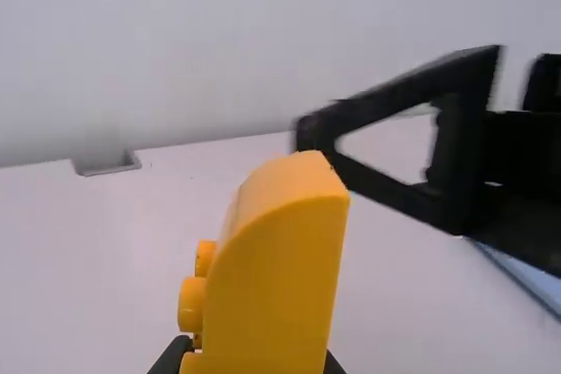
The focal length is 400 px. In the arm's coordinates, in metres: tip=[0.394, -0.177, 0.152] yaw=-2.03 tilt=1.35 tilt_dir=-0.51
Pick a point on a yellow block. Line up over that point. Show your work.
Yellow block: at (269, 309)
Spot straight below the gripper: (243, 355)
Gap right in the image ≈ -0.005 m, ignoring height (the point only appears right of the landing spot because of the viewpoint)
Gap up in the image ≈ -0.016 m, ignoring height (the point only appears above the landing spot because of the viewpoint)
Image right, in the arm's axes = (cos(yaw), sin(yaw)) = (cos(-2.03), sin(-2.03)) = (-0.443, -0.896)
Image up, in the arm's axes = (-sin(yaw), cos(yaw)) = (0.896, -0.443)
Move = gap right · image right + gap up · image up = -0.005 · (-0.443, -0.896) + (-0.016) · (0.896, -0.443) = (-0.012, 0.012) m
Target = tip + move = (0.394, -0.177) + (-0.012, 0.012) = (0.382, -0.165) m
Distance to move = √((-0.012)² + 0.012²) = 0.017 m
Already lined up (within 0.02 m)? 0.017 < 0.02, so yes
